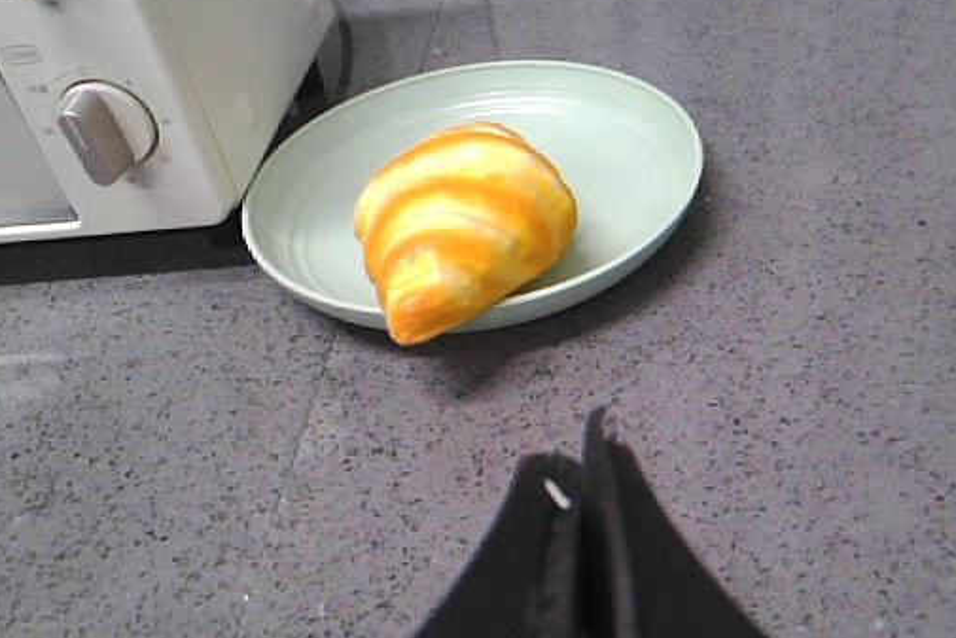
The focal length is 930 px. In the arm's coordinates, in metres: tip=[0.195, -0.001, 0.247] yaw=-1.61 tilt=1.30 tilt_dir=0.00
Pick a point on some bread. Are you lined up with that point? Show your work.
Bread: at (466, 214)
Going straight down, the gripper lands: below the image
Error right in the image ~ -0.045 m
Error up in the image ~ 0.189 m
Image right, in the arm's axes = (cos(yaw), sin(yaw)) = (cos(-1.61), sin(-1.61)) = (-0.039, -0.999)
Image up, in the arm's axes = (-sin(yaw), cos(yaw)) = (0.999, -0.039)
Move = error right * image right + error up * image up = -0.045 * (-0.039, -0.999) + 0.189 * (0.999, -0.039) = (0.191, 0.038) m
Goal = tip + move = (0.195, -0.001) + (0.191, 0.038) = (0.386, 0.037) m
Distance to move = sqrt(0.191**2 + 0.038**2) = 0.195 m
Lined up (within 0.02 m)? 0.195 >= 0.02, so no
